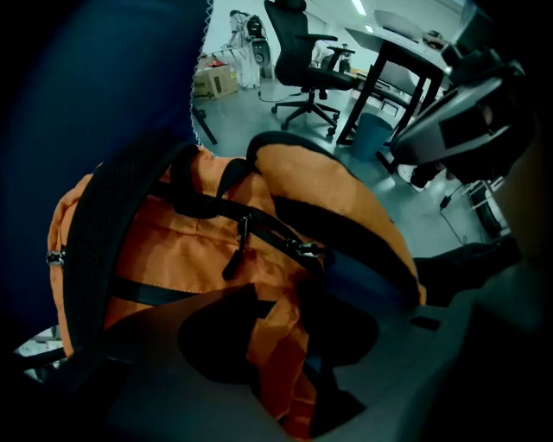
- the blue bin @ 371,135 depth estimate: 61.5 centimeters.
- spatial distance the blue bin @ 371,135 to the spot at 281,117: 82.4 centimeters.
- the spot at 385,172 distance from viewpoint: 80.9 centimeters.
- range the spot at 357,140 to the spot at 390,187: 40.9 centimeters.
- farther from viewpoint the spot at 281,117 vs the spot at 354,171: The spot at 281,117.
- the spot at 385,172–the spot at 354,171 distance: 30.6 centimeters.
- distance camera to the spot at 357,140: 74.3 centimeters.
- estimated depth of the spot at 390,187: 75.5 centimeters.
